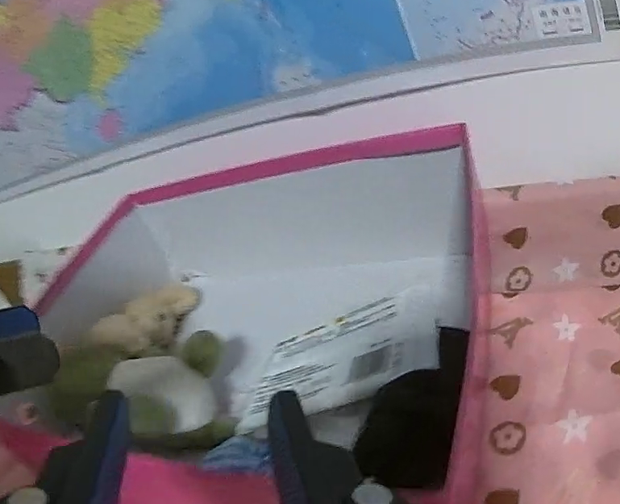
est. distance pixel (x=132, y=222) to pixel (x=410, y=118) (cm) ... 25.1
pixel (x=555, y=314) range from camera (cm) ... 30.0
nearer the camera, pixel (x=188, y=363) or pixel (x=132, y=222) ... pixel (x=188, y=363)
depth to pixel (x=107, y=272) (cm) ... 38.7
